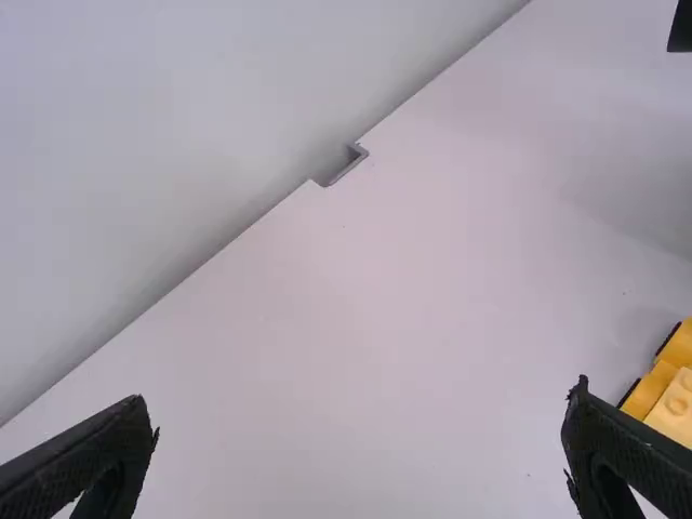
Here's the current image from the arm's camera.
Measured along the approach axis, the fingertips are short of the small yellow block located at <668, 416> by 95 mm.
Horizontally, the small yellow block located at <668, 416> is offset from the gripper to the right.
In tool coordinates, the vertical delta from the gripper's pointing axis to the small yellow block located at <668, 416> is 100 mm down.
